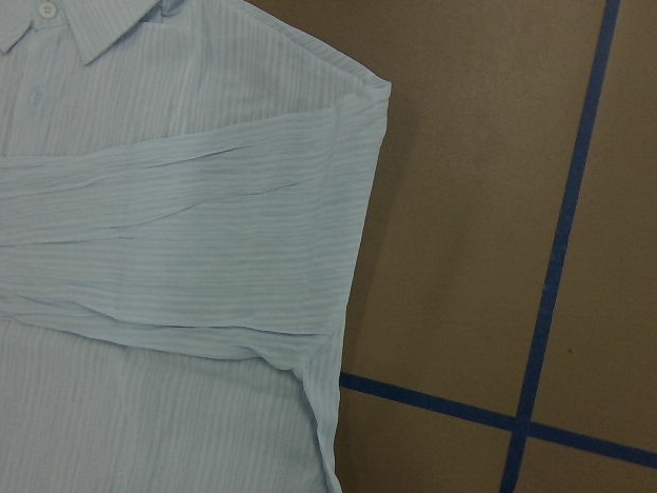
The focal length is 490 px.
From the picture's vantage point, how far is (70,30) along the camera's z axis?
36.9 cm

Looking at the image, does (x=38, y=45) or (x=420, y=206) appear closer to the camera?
(x=420, y=206)

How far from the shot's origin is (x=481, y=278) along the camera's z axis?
0.337 metres

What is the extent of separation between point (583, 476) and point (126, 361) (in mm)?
317

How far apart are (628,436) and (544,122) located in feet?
0.724

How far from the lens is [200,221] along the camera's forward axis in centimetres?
34.8

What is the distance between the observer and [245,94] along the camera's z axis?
35.8 cm

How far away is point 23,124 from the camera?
1.189ft

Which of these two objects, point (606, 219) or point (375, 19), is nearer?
point (606, 219)

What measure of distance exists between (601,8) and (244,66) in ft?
0.873

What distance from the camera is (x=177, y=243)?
0.346m

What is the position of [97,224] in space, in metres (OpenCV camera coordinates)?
(-0.165, -0.015, 0.350)

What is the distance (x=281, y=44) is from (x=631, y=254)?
29.0cm

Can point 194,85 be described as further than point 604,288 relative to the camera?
Yes

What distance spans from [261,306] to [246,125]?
131mm

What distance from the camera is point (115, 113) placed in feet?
1.183

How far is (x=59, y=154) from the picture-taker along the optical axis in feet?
1.179

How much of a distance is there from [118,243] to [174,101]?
0.366 ft

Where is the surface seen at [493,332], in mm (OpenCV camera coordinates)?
(113, 59, 333)

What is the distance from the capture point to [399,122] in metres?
0.352

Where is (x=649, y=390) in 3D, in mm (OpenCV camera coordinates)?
(214, 96, 323)
